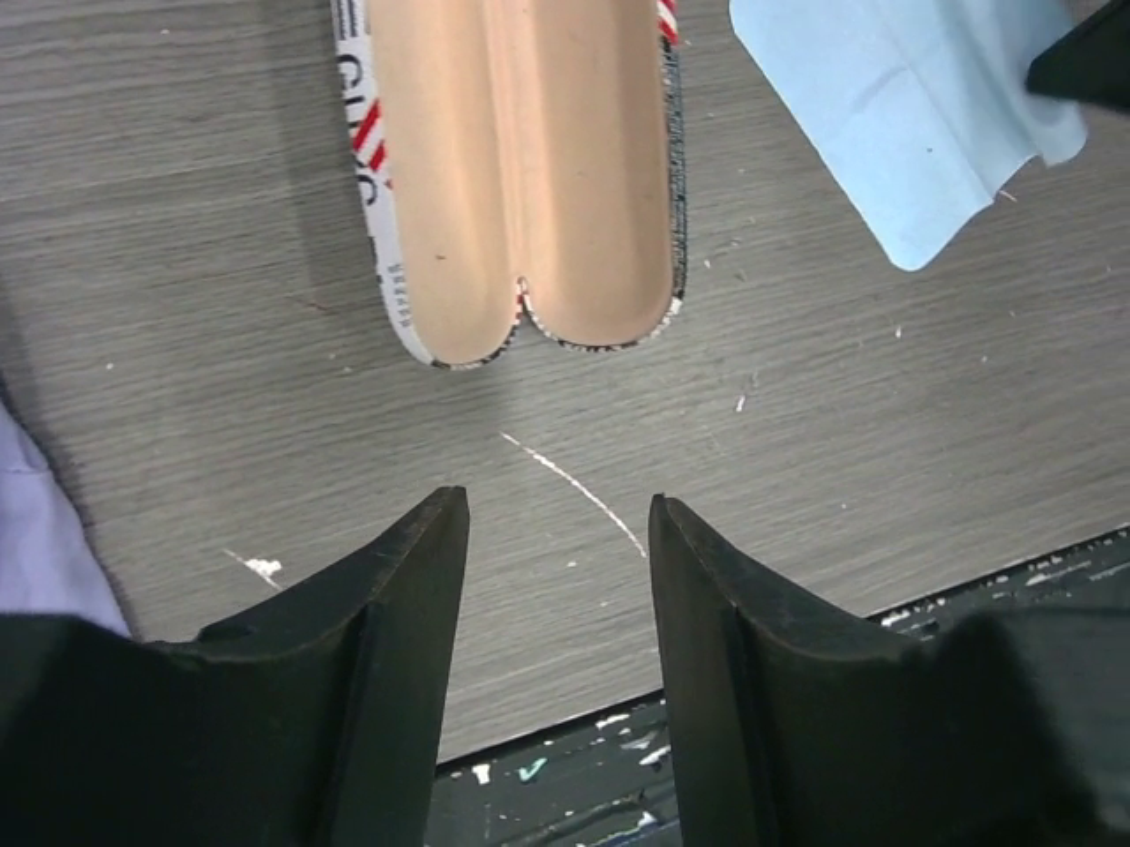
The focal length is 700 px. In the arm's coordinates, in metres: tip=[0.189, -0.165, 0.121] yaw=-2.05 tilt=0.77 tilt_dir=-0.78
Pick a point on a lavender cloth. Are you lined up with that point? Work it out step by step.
Lavender cloth: at (48, 569)
Spot straight below the gripper: (475, 428)
Gap right in the image: about -0.136 m
Gap up in the image: about -0.038 m
Image right, in the arm's axes = (cos(yaw), sin(yaw)) = (cos(-2.05), sin(-2.05)) = (-0.461, -0.887)
Image up, in the arm's axes = (-sin(yaw), cos(yaw)) = (0.887, -0.461)
Move = gap right * image right + gap up * image up = -0.136 * (-0.461, -0.887) + (-0.038) * (0.887, -0.461) = (0.029, 0.138) m
Goal = tip + move = (0.189, -0.165) + (0.029, 0.138) = (0.218, -0.027) m
Length of the move = sqrt(0.029^2 + 0.138^2) = 0.141 m
Lined up (within 0.02 m)? 0.141 >= 0.02, so no
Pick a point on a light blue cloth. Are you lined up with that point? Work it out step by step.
Light blue cloth: at (904, 89)
Spot straight below the gripper: (475, 428)
Gap right in the image: about 0.171 m
Gap up in the image: about 0.132 m
Image right, in the arm's axes = (cos(yaw), sin(yaw)) = (cos(-2.05), sin(-2.05)) = (-0.461, -0.887)
Image up, in the arm's axes = (-sin(yaw), cos(yaw)) = (0.887, -0.461)
Move = gap right * image right + gap up * image up = 0.171 * (-0.461, -0.887) + 0.132 * (0.887, -0.461) = (0.038, -0.213) m
Goal = tip + move = (0.189, -0.165) + (0.038, -0.213) = (0.227, -0.378) m
Length of the move = sqrt(0.038^2 + (-0.213)^2) = 0.216 m
Lined up (within 0.02 m)? 0.216 >= 0.02, so no
